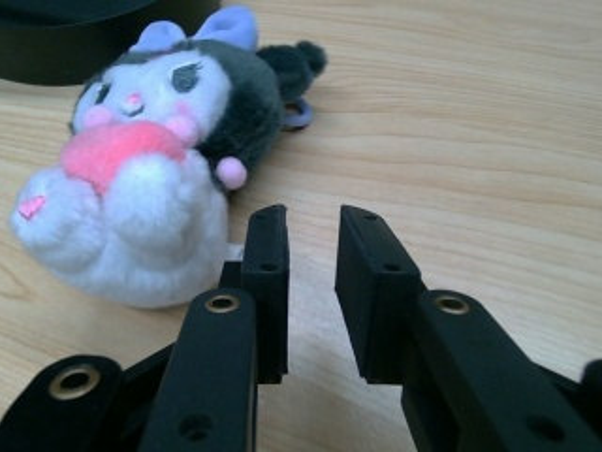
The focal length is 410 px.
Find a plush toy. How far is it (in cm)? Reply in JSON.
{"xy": [185, 110], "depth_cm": 12.2}
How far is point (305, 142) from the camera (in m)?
0.178
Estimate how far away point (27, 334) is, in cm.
12.9
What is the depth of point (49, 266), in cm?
10.5
